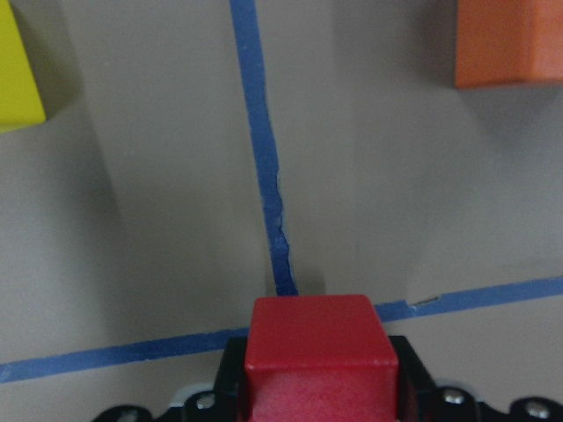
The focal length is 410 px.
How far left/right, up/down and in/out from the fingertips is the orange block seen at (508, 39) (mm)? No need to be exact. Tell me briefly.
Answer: 59 millimetres to the right, 115 millimetres up and 18 millimetres back.
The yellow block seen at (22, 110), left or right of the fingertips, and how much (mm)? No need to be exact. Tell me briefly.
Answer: From here, 108 millimetres to the left.
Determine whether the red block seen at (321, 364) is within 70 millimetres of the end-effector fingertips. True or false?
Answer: true
